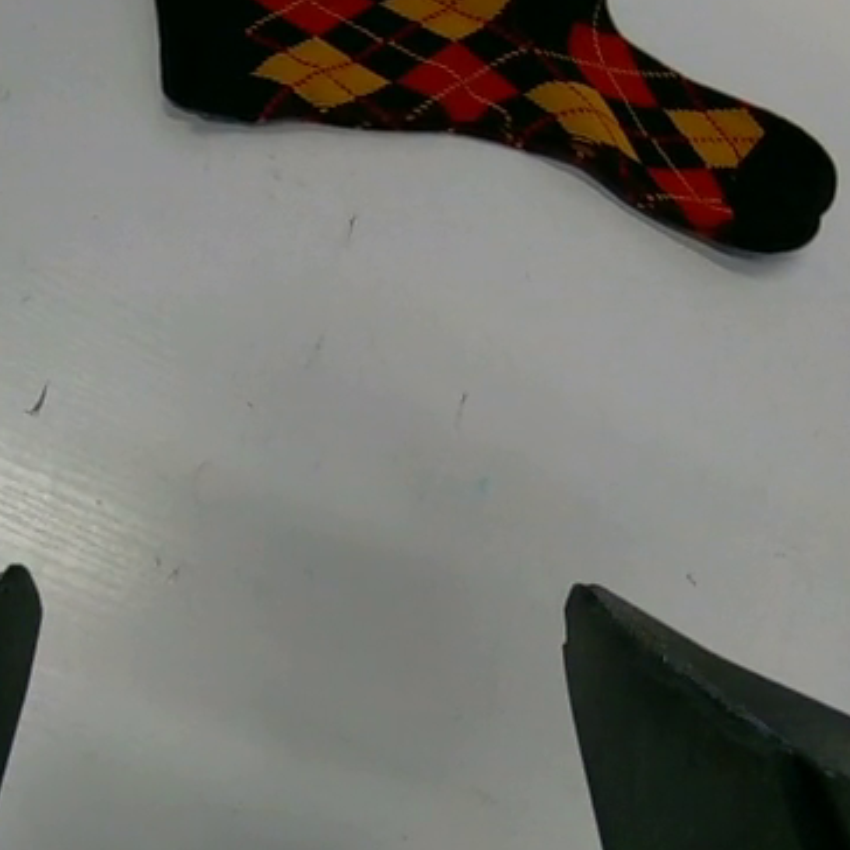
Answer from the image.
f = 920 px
How much do the fingers need to go left or right to get in line with the sock at (496,47)?

The sideways correction needed to align the end effector with the sock at (496,47) is 7.2 centimetres to the right.

How far in the gripper's pointing direction does the sock at (496,47) lie beyond the fingertips?

For the fingertips to be even with the sock at (496,47), the arm must advance 32.0 centimetres.

